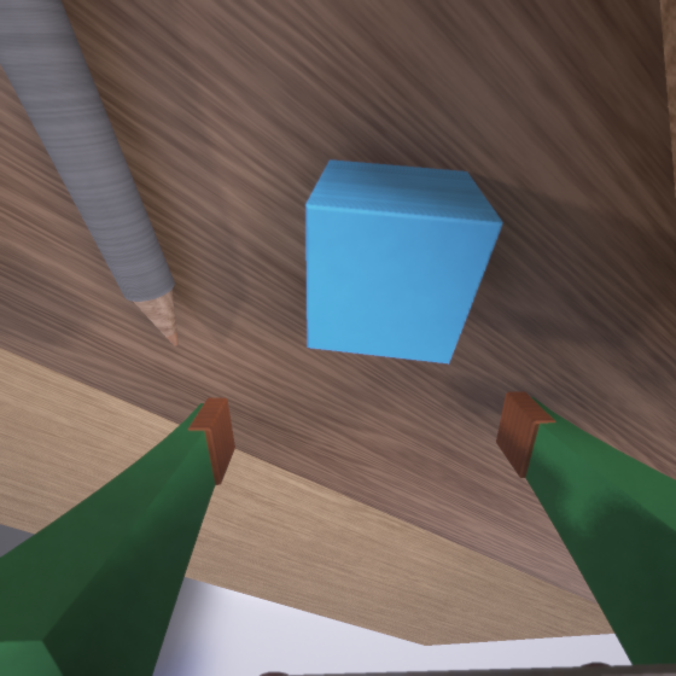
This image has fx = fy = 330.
Where along the depth axis is the marker located at (85, 150), counting from the camera? Tell me briefly. Answer: 8.8 centimeters.
Where along the depth axis is the block located at (394, 258), counting from the camera? Tell me briefly. Answer: 7.2 centimeters.
Where along the depth axis is pixel (672, 140), counting from the camera? Tell me briefly. Answer: 8.5 centimeters.
Where along the depth axis is pixel (526, 81), counting from the camera? Tell me briefly. Answer: 8.1 centimeters.
Where along the depth axis is pixel (420, 549), counting from the camera? Tell me briefly. Answer: 233.3 centimeters.
Where along the depth axis is pixel (347, 115), counting from the camera? Tell me briefly. Answer: 9.0 centimeters.
Work out how far the block located at (394, 258) is from the marker located at (85, 150). Tell me briefly. Answer: I get 8.7 centimeters.
